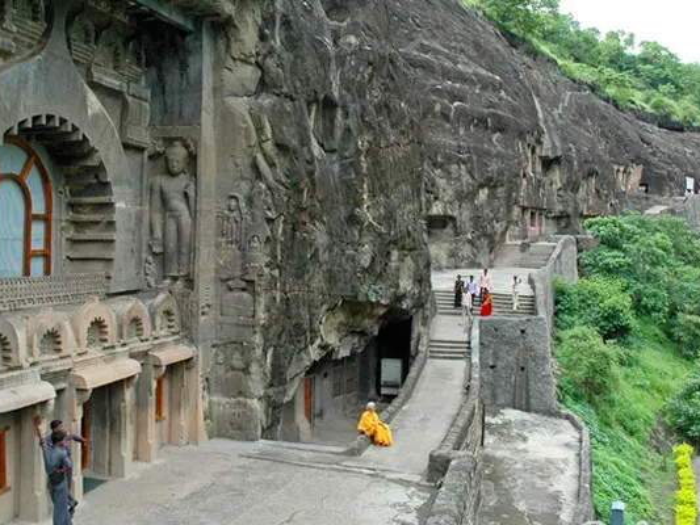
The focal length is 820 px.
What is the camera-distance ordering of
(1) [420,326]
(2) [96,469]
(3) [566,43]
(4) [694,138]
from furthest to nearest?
(3) [566,43], (4) [694,138], (1) [420,326], (2) [96,469]

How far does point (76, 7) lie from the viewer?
36.7ft

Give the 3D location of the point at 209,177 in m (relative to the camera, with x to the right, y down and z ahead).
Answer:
(-2.34, -1.41, 13.52)

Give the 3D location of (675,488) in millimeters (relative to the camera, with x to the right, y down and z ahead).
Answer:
(8476, 5904, 21740)

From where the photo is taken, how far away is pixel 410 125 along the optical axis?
20414 millimetres

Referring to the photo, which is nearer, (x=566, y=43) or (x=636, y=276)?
(x=636, y=276)

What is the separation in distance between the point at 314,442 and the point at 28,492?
27.2ft

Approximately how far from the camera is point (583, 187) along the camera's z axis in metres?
42.9

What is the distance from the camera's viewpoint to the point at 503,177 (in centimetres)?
3495

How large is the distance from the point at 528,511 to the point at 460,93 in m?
21.4

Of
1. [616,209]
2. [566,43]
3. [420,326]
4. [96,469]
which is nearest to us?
[96,469]

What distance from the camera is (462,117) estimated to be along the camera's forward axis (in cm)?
3292

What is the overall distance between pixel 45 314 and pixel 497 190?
26902 mm

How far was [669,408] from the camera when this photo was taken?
26076 mm

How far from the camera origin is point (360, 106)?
17136mm

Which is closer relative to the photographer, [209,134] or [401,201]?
[209,134]

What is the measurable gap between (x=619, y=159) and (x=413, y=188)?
32999 mm

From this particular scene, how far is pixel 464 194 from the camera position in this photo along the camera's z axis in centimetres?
3270

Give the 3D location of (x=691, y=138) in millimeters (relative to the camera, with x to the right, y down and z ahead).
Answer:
(25254, -9191, 61834)

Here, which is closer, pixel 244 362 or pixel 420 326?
pixel 244 362

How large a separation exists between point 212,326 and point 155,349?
58.6 inches

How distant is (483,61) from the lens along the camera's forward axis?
3667 centimetres

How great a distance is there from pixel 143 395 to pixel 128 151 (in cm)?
382
